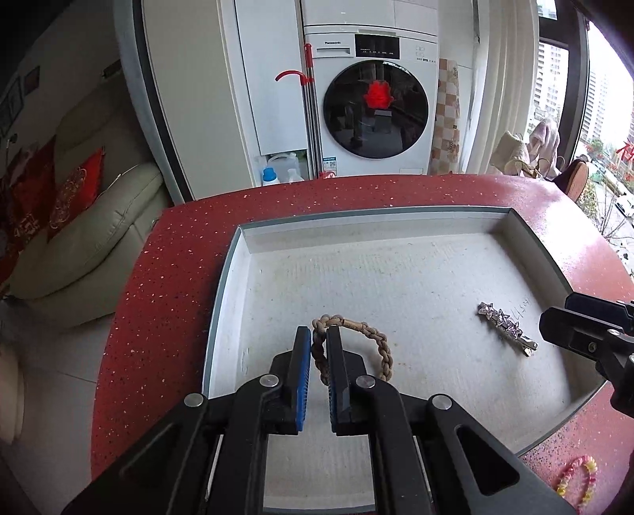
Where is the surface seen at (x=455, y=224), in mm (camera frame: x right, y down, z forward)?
(138, -48, 219)

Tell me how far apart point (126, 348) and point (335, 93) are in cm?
108.8

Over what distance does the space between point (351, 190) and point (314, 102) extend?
26.45 inches

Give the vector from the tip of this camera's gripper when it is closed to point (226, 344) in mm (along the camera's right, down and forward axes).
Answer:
(-63, 16, 23)

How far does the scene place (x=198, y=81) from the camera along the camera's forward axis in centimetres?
52.1

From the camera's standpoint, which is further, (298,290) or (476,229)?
(476,229)

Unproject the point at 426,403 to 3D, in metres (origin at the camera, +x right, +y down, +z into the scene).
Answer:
(0.036, 0.044, 0.068)

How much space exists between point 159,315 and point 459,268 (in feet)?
0.933

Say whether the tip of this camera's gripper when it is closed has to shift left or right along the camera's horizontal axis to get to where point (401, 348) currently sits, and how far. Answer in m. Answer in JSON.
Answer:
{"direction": "right", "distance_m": 0.056}

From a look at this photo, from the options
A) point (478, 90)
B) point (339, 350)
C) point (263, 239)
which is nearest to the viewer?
point (339, 350)

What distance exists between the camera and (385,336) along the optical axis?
15.0 cm

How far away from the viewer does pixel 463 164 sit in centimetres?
115.2

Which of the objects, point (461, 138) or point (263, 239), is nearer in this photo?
point (263, 239)

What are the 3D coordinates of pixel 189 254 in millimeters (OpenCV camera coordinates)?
(-148, -18, 248)

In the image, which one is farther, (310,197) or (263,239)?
(310,197)

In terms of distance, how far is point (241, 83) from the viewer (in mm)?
727

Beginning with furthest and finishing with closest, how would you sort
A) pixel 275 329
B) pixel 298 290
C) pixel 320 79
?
pixel 320 79 → pixel 298 290 → pixel 275 329

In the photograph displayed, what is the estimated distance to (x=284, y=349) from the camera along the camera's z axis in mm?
165

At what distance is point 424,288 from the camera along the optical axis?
188 millimetres

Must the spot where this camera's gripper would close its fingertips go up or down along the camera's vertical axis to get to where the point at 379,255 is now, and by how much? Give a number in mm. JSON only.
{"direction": "up", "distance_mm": 48}

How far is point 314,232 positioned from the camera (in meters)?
0.219

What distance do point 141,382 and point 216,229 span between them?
0.191 m

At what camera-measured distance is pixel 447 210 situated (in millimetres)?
208

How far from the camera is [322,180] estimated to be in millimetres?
322

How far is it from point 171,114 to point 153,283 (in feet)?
2.368

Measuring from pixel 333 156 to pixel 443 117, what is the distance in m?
0.638

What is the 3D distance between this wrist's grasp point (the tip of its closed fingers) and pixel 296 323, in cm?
5.1
